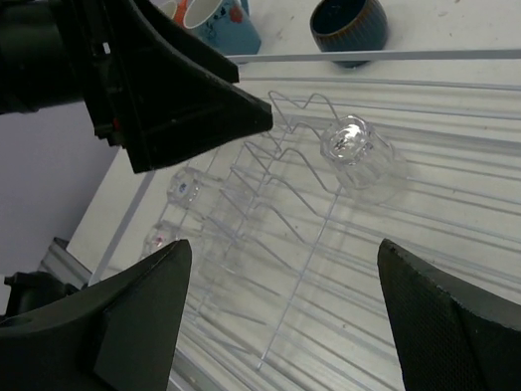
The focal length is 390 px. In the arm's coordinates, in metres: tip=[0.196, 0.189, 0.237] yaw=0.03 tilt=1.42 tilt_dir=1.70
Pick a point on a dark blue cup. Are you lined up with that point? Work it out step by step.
Dark blue cup: at (335, 19)
Going straight down, the gripper lands at: (444, 332)
Error right in the image ≈ -0.046 m
Error up in the image ≈ 0.374 m
Image right, in the arm's axes = (cos(yaw), sin(yaw)) = (cos(0.03), sin(0.03)) = (1.000, 0.030)
Image up, in the arm's axes = (-sin(yaw), cos(yaw)) = (-0.030, 1.000)
Move = error right * image right + error up * image up = -0.046 * (1.000, 0.030) + 0.374 * (-0.030, 1.000) = (-0.057, 0.373) m
Target = tip + move = (0.196, 0.189) + (-0.057, 0.373) = (0.139, 0.562) m
Distance to move = sqrt((-0.057)^2 + 0.373^2) = 0.377 m
Lined up (within 0.02 m)? 0.377 >= 0.02, so no
